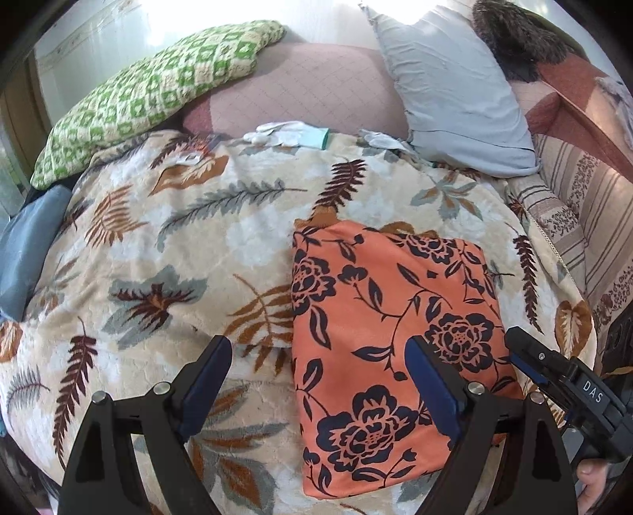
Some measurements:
What's the distance from my viewpoint to the spot at pixel (480,157) in m? Roughly is fine. Digits only. 0.36
Determine the distance from the spot at pixel (505,218) to the spot at pixel (253,194). Measure in m. Roughly is fine. Digits only. 0.49
Compute the depth of the spot at pixel (253,194) in camera coordinates. Measure in m. Roughly is fine. Digits only. 0.36
Please report the distance between the lens and the spot at pixel (358,418). Measure in m. Roughly is fine. Digits only. 0.16
what is distance of the spot at pixel (279,221) to the camera
Measure in m. Roughly is fine. Digits only. 0.33
